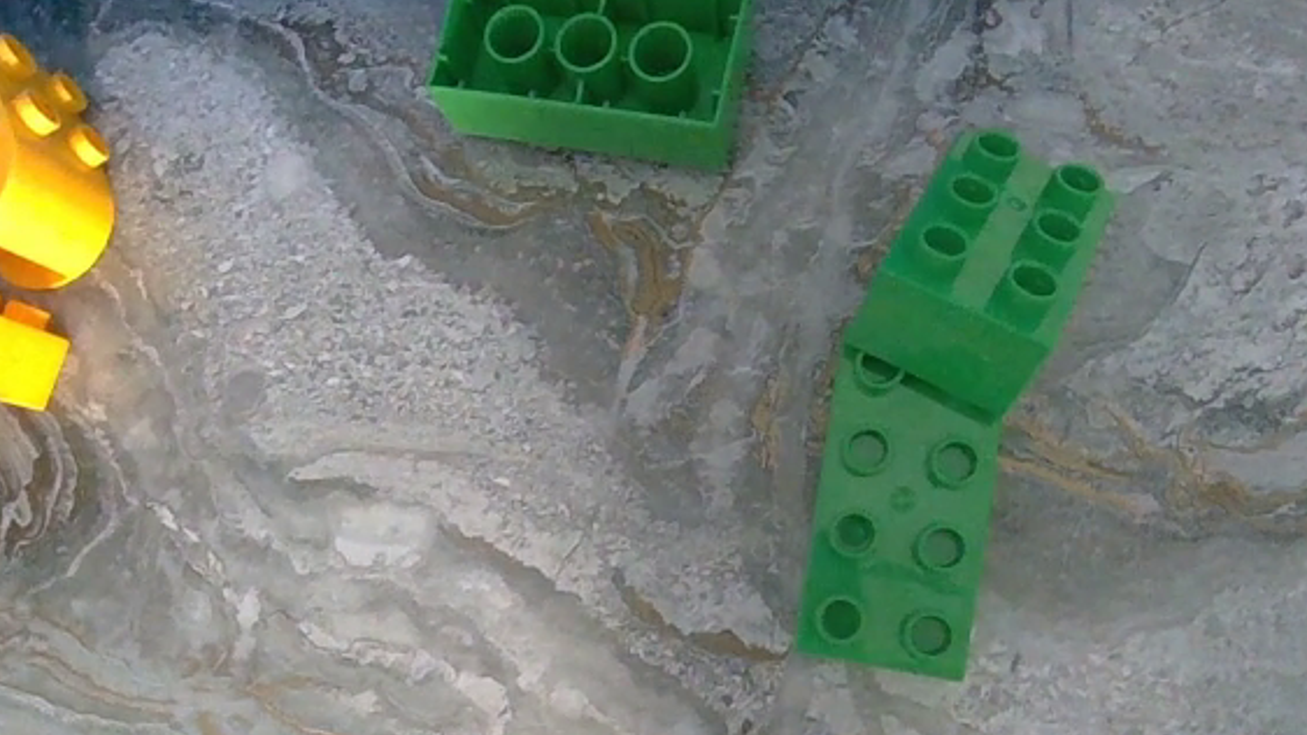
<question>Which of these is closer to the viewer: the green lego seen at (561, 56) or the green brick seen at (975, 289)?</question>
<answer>The green brick</answer>
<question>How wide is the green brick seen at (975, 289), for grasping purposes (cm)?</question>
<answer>Approximately 3.1 centimetres</answer>
